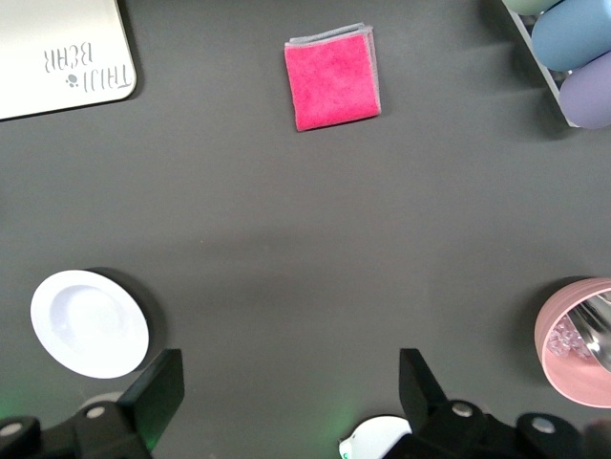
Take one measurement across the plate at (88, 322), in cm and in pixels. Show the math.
Physical size: about 22.0 cm
Edge pixels: (46, 280), (134, 368)
Size in the image = sqrt((134 - 46)^2 + (368 - 280)^2) = 124 px
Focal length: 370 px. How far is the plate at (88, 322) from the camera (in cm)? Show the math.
Depth = focal length * physical size / size in the image = 370 * 22.0 / 124 = 65.6 cm
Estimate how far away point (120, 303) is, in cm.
64.2
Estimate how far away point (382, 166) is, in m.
0.547
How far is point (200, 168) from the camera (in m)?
0.579
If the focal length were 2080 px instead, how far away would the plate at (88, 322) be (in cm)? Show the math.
Depth = focal length * physical size / size in the image = 2080 * 22.0 / 124 = 369.0 cm
